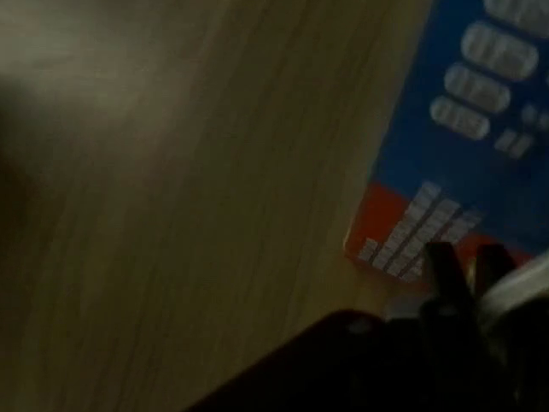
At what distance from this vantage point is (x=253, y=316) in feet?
0.982

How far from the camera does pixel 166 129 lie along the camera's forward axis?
32.4cm

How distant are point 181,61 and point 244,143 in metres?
0.056

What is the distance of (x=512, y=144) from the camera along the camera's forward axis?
5.31 inches

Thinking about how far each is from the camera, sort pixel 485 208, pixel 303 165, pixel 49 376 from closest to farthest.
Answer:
pixel 485 208 < pixel 49 376 < pixel 303 165

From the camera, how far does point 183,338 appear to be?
296mm

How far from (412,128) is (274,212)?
16.8 cm

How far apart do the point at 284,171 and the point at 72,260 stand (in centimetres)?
10.8

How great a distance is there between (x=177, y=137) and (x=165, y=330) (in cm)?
9.5

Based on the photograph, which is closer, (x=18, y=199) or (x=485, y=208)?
(x=485, y=208)

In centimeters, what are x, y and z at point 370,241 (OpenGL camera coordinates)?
(4.0, -1.5, -26.1)

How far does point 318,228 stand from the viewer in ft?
1.024

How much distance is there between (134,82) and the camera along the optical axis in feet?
1.086

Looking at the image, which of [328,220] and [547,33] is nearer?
[547,33]

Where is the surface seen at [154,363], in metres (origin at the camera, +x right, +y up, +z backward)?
(-0.053, -0.071, -0.293)

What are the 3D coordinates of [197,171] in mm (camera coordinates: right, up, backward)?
(-37, 17, -319)

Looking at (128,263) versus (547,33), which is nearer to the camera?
(547,33)

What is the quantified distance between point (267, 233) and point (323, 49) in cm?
10.8

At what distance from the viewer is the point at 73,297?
30.0 cm

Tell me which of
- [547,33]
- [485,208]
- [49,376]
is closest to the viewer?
[547,33]

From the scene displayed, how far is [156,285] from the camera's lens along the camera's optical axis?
30.3 centimetres

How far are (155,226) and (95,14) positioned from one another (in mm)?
121

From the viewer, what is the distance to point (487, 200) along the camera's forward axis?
16.7 cm
